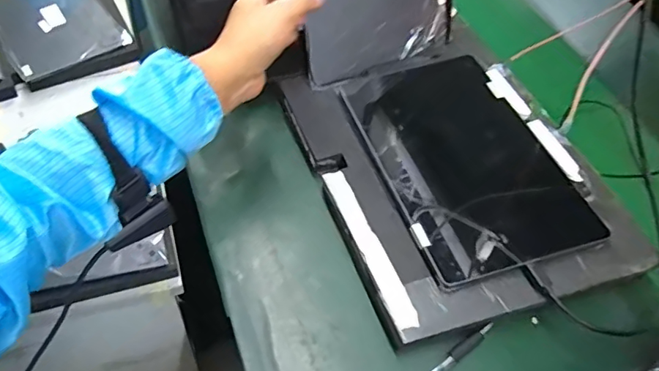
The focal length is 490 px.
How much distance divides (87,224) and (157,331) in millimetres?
371

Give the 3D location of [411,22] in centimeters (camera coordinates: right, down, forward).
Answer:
(9.0, -18.7, 59.3)

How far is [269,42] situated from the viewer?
0.428 metres

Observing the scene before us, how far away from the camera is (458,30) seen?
0.657 metres

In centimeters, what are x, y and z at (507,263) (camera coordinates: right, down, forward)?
(15.4, 7.0, 46.7)

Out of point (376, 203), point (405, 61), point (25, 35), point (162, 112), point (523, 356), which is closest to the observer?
point (162, 112)

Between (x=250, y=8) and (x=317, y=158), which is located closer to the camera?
(x=250, y=8)

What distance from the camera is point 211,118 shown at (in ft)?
1.380

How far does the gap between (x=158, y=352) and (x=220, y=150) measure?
389mm

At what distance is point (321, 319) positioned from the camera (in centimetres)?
45.7

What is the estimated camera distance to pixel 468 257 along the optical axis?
466 millimetres

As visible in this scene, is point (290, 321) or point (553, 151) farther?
point (553, 151)

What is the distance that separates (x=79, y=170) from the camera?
357 millimetres

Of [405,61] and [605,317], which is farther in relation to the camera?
[405,61]

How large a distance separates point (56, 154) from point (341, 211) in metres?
0.266

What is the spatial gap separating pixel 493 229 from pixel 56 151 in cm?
38.8

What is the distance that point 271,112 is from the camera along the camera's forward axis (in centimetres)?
58.4

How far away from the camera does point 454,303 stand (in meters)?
0.450

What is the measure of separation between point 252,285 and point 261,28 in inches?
9.20

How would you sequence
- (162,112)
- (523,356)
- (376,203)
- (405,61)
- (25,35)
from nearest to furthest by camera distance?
(162,112), (523,356), (376,203), (405,61), (25,35)

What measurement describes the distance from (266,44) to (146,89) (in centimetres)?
11.2

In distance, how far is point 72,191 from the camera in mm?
357

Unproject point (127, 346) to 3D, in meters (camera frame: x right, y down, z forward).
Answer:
(-0.300, 0.240, 0.686)
